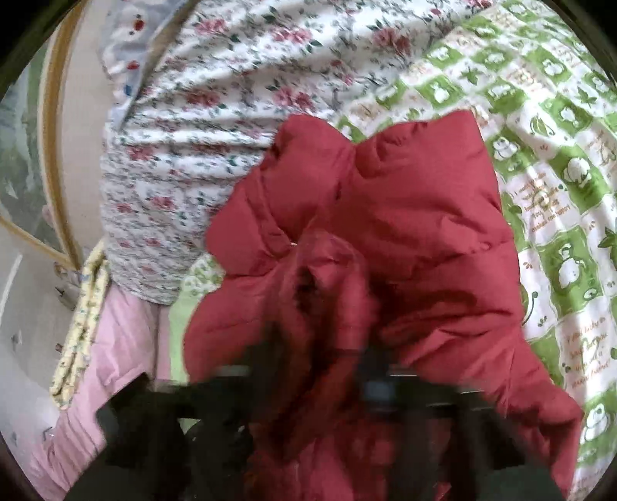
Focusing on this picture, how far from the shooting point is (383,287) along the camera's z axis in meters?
0.133

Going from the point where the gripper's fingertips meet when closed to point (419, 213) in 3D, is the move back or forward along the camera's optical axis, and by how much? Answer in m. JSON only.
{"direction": "back", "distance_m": 0.025}

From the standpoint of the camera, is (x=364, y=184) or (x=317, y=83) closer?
(x=364, y=184)

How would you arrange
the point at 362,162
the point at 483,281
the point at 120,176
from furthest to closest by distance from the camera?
1. the point at 120,176
2. the point at 362,162
3. the point at 483,281

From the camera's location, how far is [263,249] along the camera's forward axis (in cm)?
29.8

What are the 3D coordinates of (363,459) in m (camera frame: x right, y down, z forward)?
(0.034, 0.133, 0.117)

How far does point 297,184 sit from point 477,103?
196 millimetres

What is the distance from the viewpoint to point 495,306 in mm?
83

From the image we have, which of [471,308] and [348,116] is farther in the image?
[348,116]

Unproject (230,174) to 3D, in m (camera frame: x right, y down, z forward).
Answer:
(-0.124, -0.134, 0.321)

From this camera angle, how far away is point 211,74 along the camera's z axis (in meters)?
0.201

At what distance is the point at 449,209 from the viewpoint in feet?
0.311

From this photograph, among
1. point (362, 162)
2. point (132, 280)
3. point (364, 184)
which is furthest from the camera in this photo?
point (132, 280)

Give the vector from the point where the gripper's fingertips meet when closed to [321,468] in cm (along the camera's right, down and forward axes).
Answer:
(0.6, 12.9, 0.9)

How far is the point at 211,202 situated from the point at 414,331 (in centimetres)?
36.6

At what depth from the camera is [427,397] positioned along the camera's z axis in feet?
0.215

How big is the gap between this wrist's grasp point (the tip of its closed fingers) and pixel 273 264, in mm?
189

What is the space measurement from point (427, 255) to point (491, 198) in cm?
4.9

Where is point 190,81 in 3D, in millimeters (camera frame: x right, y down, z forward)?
(-159, -235, 207)

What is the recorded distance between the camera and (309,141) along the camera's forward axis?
0.212 metres

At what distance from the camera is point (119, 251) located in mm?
476

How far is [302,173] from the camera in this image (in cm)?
22.4

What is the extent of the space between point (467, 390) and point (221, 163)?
1.199 feet

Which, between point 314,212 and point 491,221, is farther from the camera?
point 314,212

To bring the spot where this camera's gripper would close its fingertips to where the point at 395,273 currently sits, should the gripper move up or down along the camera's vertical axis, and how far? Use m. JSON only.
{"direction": "up", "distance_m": 0.031}

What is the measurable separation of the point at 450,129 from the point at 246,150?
0.912ft

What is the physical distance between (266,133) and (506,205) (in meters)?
0.291
